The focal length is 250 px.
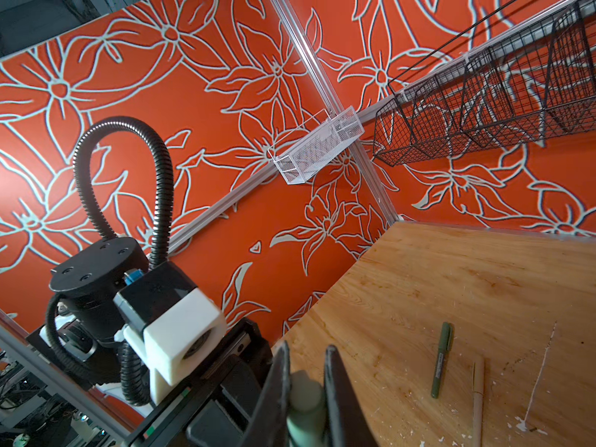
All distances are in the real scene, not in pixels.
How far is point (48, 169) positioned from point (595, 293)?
1.122m

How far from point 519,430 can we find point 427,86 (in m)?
0.583

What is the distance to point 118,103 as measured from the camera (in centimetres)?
65.2

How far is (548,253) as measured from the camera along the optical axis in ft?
1.616

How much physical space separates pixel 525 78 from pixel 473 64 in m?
0.087

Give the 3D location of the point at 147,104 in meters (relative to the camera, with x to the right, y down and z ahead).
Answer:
(-0.399, -0.298, 0.675)

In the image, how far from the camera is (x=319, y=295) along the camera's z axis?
0.903 m

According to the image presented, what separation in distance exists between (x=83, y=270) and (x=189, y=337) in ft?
0.416

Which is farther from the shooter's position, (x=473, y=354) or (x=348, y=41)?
(x=348, y=41)

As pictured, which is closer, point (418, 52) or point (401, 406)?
point (401, 406)

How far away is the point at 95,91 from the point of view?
63.4 cm

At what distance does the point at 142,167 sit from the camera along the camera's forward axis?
681 mm

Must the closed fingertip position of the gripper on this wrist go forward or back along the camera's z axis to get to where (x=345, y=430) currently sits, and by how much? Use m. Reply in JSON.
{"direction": "back", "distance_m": 0.036}

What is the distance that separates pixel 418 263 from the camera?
2.292 feet

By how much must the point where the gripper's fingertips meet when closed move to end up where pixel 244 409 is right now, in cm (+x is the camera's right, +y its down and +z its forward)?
(-3.5, 5.9, 6.2)

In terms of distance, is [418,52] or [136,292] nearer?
[136,292]

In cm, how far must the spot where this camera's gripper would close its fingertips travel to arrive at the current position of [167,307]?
7.4

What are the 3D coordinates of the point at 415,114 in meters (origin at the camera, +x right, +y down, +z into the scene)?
(0.303, -0.264, 0.628)

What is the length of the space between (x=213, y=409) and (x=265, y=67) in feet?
2.776

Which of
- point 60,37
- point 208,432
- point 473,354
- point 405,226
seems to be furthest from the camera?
point 405,226

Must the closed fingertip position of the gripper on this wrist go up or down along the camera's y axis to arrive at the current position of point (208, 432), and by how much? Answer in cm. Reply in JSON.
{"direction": "down", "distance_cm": 6.5}

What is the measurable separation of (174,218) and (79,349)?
0.525 meters

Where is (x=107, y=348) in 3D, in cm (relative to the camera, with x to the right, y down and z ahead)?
(-17.2, 10.6, 23.7)

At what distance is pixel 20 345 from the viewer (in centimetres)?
60.3

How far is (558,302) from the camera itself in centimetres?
41.6

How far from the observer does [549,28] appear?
343 millimetres

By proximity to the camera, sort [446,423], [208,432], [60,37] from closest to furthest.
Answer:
[208,432]
[446,423]
[60,37]
